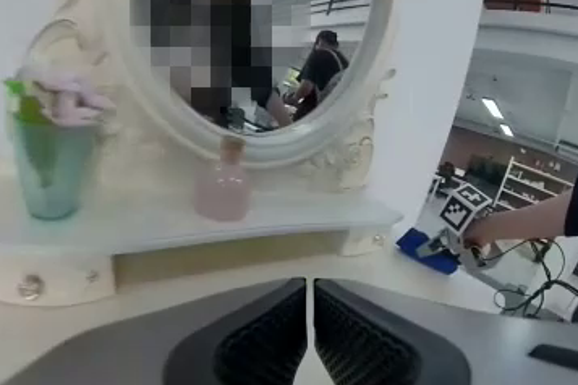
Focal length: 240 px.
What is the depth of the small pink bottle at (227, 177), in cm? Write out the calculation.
Real size ≈ 6.1 cm
Edge pixels: (199, 177), (246, 177)
Apparent size = 246 − 199 = 47 px
Depth = focal length × real size ÷ apparent size = 240 × 6.1 ÷ 47 = 31.1 cm
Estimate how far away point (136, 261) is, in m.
0.27
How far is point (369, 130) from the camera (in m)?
0.56
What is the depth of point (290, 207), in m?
0.42
